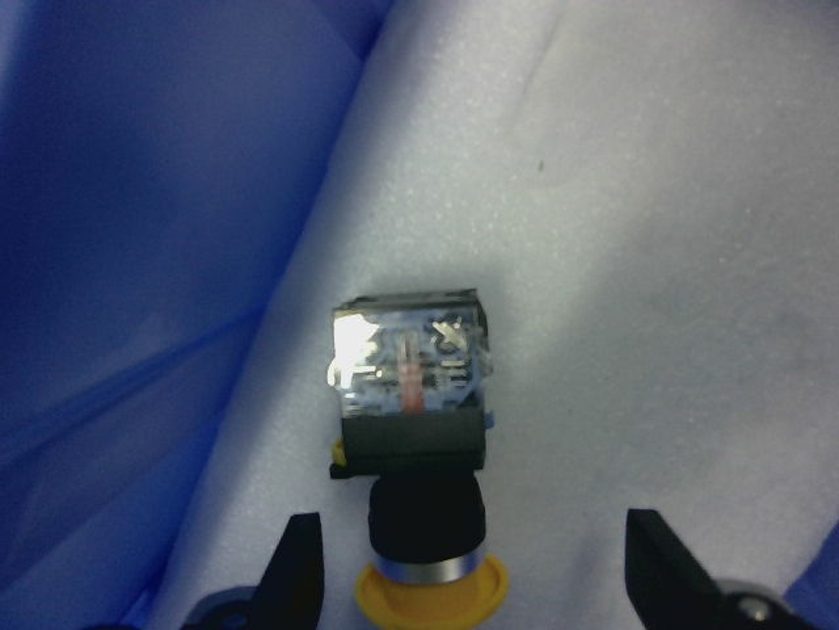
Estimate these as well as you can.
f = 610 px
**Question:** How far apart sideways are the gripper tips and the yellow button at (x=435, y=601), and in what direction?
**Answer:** Looks like 9mm left.

